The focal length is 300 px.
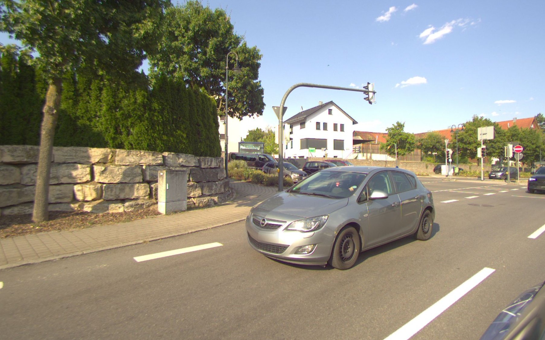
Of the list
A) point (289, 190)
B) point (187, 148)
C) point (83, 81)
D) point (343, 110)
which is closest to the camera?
point (289, 190)

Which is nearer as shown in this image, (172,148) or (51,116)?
(51,116)

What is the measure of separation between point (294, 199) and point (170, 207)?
483cm

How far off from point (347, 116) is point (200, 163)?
48.5 meters

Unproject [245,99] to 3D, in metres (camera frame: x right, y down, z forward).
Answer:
(-1.51, -3.75, 16.46)

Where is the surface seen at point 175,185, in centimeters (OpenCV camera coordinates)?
(-275, 43, 856)

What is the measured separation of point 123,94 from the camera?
916 centimetres

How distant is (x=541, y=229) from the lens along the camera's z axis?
717cm

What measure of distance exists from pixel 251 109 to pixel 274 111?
10.6 ft

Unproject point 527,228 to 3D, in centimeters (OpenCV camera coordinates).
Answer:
(614, 135, 727)

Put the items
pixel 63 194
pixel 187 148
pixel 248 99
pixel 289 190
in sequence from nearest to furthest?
pixel 289 190 < pixel 63 194 < pixel 187 148 < pixel 248 99

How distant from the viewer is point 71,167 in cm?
792

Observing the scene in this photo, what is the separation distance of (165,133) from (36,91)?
140 inches

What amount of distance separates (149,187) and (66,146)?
247 cm

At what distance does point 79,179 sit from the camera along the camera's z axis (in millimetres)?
8014

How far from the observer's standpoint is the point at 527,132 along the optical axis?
46.3 m

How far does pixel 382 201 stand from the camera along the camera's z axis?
491 cm

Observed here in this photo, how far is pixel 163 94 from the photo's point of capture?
9881mm

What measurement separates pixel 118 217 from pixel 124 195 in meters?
1.17

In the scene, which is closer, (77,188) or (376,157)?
(77,188)

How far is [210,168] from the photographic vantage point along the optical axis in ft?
37.3

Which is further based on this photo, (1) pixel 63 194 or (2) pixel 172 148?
(2) pixel 172 148

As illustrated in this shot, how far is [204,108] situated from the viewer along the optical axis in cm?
1137
